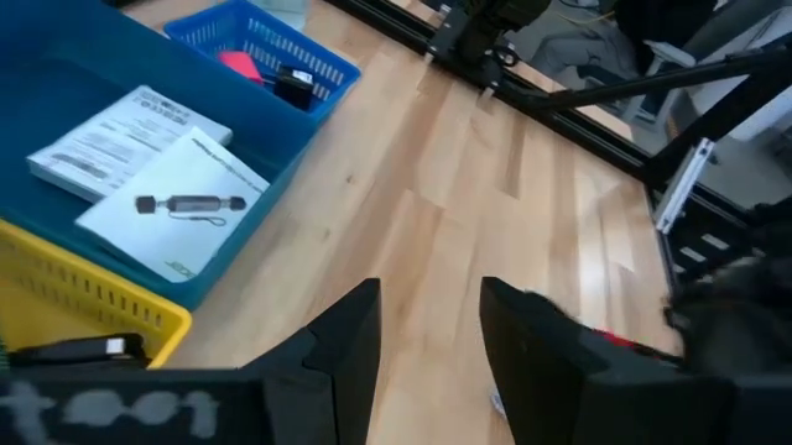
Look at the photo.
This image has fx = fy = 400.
**Question:** Distance of the blue basket seen at (81, 53) from the gripper fingertips in centimetres? Round it. Leave out the unit.
**Answer:** 41

**Question:** In tool terms, how much left/right and up/down until the tool tip points at the yellow bin seen at (67, 300) in centimetres? Round it. Leave out the unit. Use signs: + is right and up.
**Answer:** [-20, -7]

**Question:** Robot self-check: advance 20 centimeters in gripper direction; still short of the yellow bin seen at (67, 300)?
**Answer:** no

